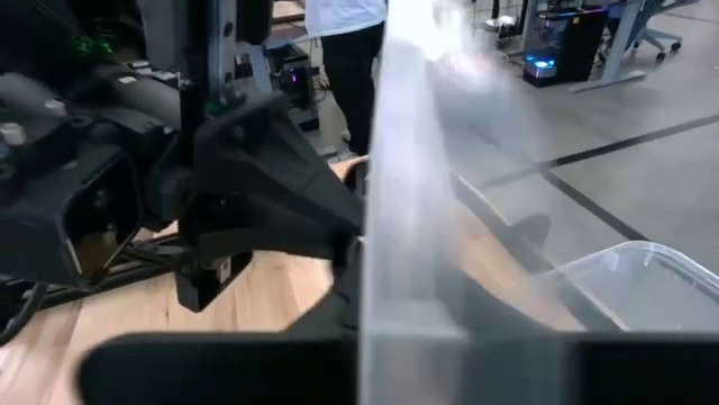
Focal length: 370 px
farther from camera (point [226, 156] vs point [701, 204]): point [701, 204]
depth of point [626, 86] (m): 2.75
camera range to point [25, 186] (m): 0.12
depth of point [180, 111] (m): 0.14
point [306, 115] camera depth (m): 2.65
3D distance between point [25, 186] and point [226, 156] (m): 0.06
point [552, 118] z-depth (m): 2.46
